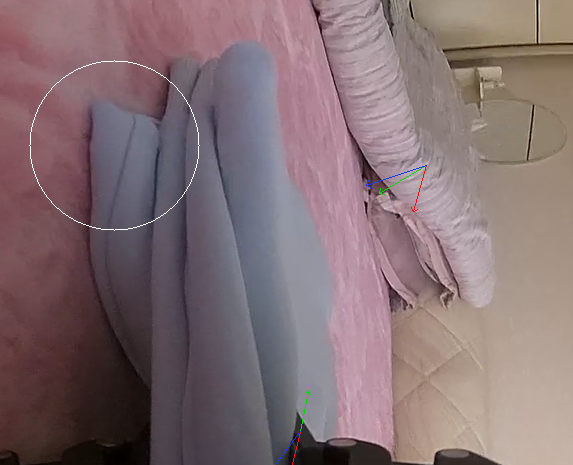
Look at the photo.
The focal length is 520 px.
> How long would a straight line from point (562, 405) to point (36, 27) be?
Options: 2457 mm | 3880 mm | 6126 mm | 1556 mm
1556 mm
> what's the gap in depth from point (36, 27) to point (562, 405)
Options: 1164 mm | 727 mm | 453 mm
1164 mm
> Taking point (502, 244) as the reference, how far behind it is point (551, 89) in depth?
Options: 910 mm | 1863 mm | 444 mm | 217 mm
444 mm
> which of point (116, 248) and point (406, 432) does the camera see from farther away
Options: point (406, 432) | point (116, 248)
point (406, 432)
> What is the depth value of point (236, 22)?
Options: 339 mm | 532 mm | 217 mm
339 mm
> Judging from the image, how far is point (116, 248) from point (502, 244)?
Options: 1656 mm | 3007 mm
1656 mm
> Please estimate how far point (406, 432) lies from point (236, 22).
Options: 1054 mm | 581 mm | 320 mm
1054 mm
